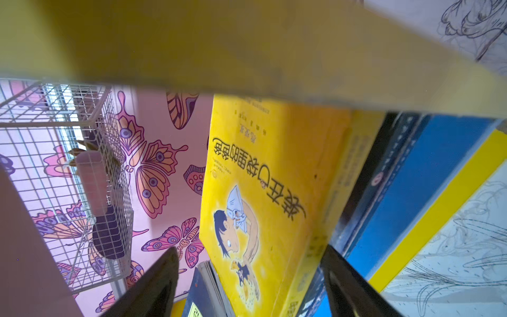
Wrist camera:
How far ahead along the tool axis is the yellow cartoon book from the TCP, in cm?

2.1cm.

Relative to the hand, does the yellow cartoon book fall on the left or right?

Right.

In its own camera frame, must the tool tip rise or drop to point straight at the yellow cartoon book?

Up.

